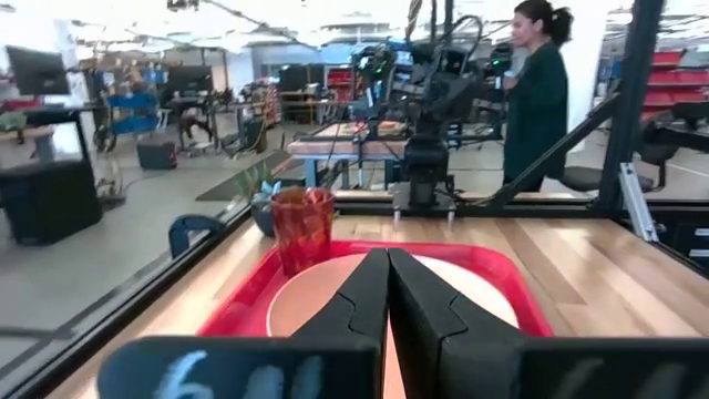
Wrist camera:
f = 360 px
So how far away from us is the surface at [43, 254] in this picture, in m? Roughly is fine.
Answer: Estimated at 2.58 m.
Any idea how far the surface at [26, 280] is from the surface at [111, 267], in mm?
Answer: Estimated: 466 mm.
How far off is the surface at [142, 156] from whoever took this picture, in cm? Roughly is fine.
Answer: That's 488 cm.
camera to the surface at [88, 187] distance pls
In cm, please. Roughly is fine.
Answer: Approximately 303 cm.
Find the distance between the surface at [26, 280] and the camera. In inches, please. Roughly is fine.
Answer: 88 in, roughly.
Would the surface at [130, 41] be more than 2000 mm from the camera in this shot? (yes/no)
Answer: yes
